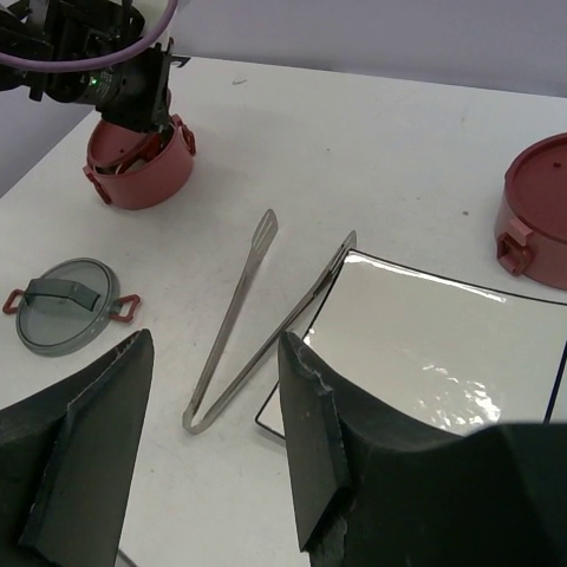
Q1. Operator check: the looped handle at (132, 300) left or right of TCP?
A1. left

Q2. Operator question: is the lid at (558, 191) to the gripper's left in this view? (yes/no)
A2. no

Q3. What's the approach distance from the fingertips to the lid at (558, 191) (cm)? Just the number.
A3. 25.8

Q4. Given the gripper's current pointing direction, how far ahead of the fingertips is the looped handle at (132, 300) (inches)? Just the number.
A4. 10.8

